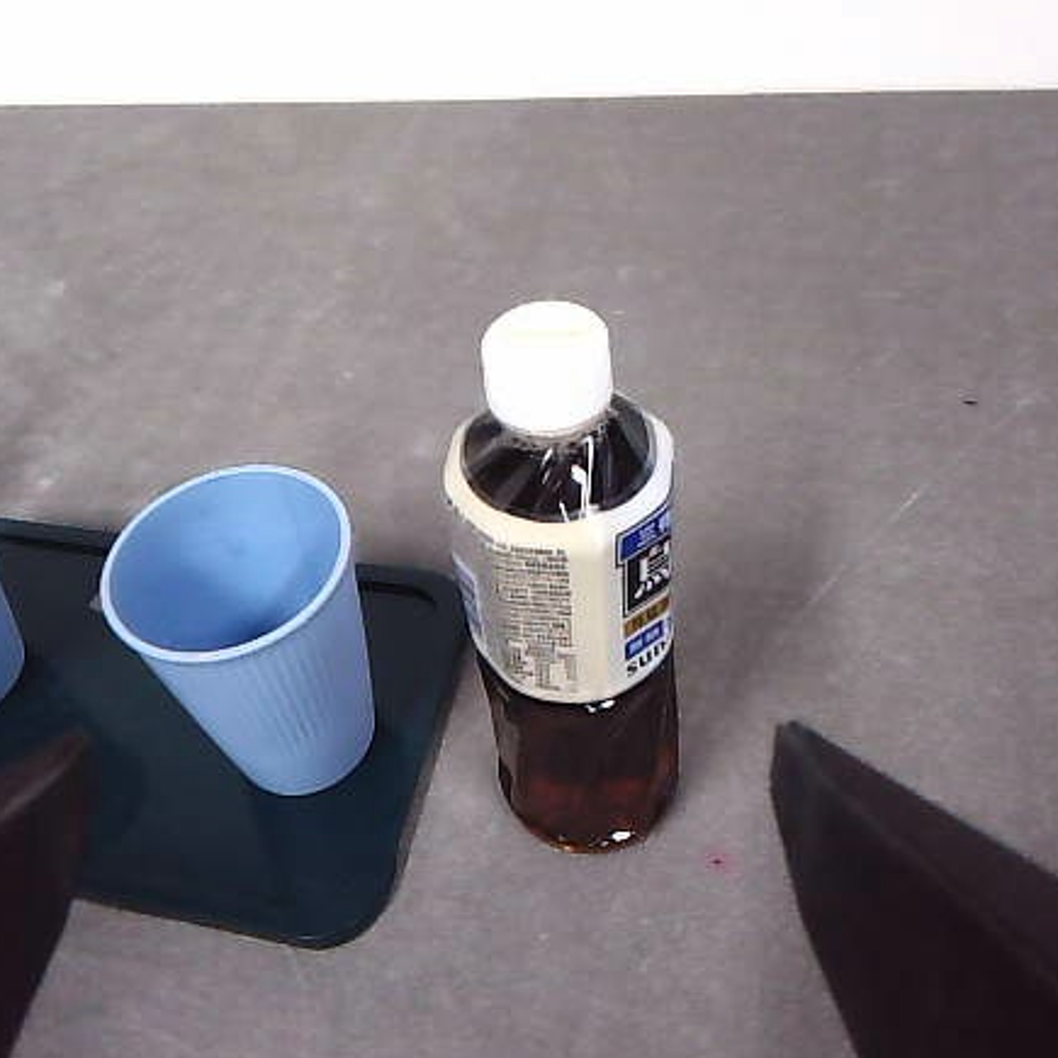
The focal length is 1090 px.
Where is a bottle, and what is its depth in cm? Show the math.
Pixel: (563, 468)
Edge pixels: (457, 578), (669, 574)
Size in the image = √((669 - 457)² + (578 - 574)²) = 212 px
Physical size ≈ 5.6 cm
Distance from the camera = focal length × physical size / size in the image = 1090 × 5.6 / 212 = 28.8 cm
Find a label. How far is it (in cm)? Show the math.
Pixel: (567, 601)
Edge pixels: (456, 570), (670, 556)
Size in the image = √((670 - 456)² + (570 - 556)²) = 214 px
Physical size ≈ 5.7 cm
Distance from the camera = focal length × physical size / size in the image = 1090 × 5.7 / 214 = 29.0 cm
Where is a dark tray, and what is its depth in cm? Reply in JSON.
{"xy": [195, 845], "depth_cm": 40.2}
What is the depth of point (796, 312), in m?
0.559
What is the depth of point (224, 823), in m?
0.406
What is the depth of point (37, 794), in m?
0.106
